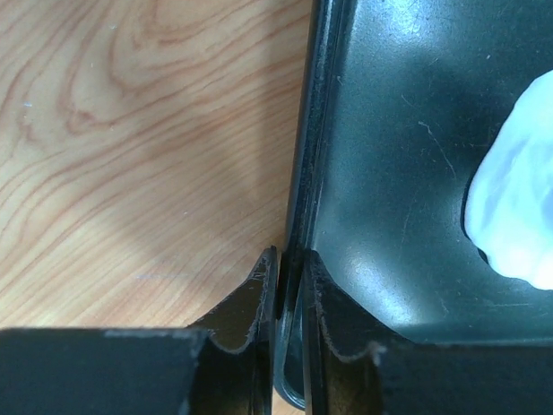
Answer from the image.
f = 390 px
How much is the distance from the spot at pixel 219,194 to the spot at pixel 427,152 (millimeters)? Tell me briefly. distance from the spot at pixel 219,194 to the spot at pixel 427,152 is roughly 78 mm
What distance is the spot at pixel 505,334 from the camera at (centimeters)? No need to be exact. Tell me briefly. The depth of the spot at pixel 505,334 is 20 cm.
